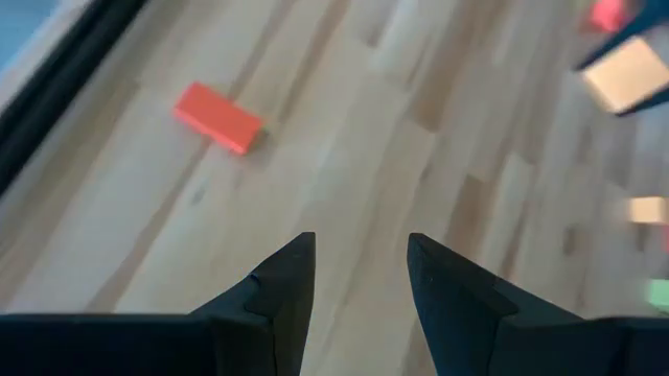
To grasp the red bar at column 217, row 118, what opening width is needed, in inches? 1.3 in.
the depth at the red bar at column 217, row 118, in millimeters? 260 mm.
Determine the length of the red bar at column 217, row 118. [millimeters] 61 mm.
